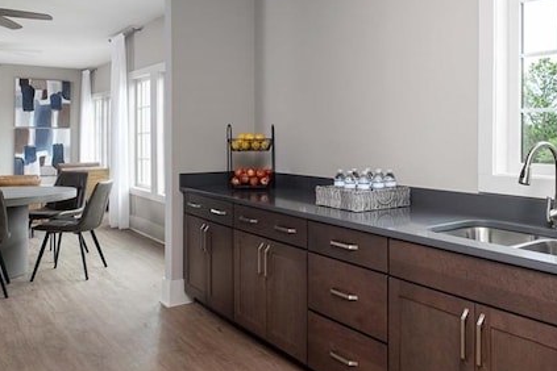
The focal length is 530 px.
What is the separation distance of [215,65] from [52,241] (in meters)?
3.51

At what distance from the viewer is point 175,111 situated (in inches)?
151

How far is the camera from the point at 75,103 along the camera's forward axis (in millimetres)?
10157

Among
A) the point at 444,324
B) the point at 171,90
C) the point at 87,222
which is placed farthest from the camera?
the point at 87,222

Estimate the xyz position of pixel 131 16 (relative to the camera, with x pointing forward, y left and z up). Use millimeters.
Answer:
(6002, 1675, 1925)

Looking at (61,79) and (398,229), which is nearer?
(398,229)

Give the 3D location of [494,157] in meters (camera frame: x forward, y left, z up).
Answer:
(2.42, -0.99, 0.13)

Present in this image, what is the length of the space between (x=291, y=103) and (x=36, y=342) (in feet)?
7.38

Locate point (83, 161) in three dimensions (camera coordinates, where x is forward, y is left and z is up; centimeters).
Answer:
(999, 363, 46)

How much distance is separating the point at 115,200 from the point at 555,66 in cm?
606

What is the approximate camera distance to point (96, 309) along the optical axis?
12.6 feet

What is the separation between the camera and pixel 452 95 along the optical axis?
8.57 ft

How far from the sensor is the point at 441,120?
105 inches

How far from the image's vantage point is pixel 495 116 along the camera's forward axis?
7.94 feet

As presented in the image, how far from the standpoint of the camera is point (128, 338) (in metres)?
3.27

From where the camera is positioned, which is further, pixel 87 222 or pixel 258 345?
pixel 87 222

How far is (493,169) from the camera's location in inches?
95.4

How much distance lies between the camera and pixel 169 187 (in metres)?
3.91

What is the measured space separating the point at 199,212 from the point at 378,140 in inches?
53.2

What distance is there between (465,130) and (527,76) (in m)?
0.36

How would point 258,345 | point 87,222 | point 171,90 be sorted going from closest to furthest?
point 258,345 → point 171,90 → point 87,222

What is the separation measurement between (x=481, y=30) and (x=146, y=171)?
5258 mm
